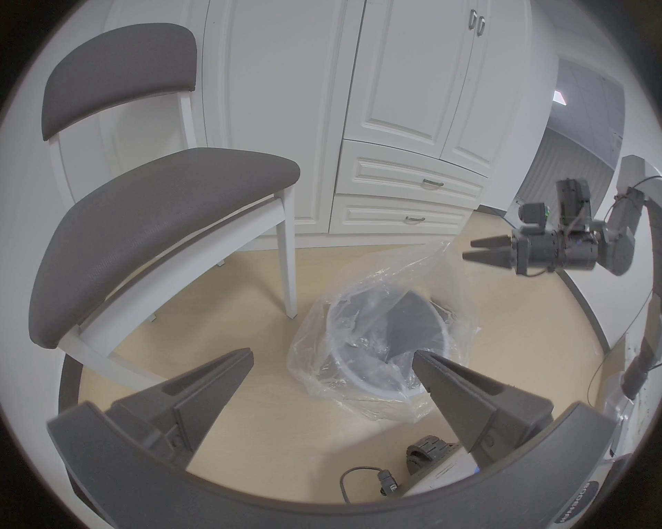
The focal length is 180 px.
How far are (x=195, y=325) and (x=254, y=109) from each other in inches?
25.65

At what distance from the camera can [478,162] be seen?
588 mm

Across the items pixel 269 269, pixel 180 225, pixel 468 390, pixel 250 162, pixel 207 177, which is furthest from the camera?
pixel 269 269

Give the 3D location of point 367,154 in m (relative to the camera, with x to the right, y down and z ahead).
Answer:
(0.116, -0.357, 0.511)

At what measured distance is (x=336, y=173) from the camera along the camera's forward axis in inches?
21.61

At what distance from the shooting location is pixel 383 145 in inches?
19.77

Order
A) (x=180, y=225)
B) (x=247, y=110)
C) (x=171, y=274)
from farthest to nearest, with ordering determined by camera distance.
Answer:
(x=247, y=110)
(x=171, y=274)
(x=180, y=225)

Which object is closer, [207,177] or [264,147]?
[207,177]

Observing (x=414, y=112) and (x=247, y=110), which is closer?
(x=247, y=110)

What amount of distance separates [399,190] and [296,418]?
79.2cm

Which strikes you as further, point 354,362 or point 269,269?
point 269,269

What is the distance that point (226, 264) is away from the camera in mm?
649

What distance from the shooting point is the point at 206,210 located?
0.141 m

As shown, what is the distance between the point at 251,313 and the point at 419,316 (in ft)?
1.543

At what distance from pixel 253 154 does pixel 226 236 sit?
156 millimetres

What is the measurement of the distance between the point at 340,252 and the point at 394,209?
29.6cm

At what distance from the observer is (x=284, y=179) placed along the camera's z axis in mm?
211

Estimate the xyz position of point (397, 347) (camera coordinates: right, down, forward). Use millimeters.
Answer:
(149, 186, 367)

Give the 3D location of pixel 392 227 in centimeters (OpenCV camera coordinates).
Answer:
(27.6, -17.2, 77.4)

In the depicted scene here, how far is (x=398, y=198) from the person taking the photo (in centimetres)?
66.3

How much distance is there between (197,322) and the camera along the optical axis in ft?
1.529

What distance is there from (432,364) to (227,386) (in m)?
0.095

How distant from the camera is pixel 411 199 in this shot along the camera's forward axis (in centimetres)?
67.4
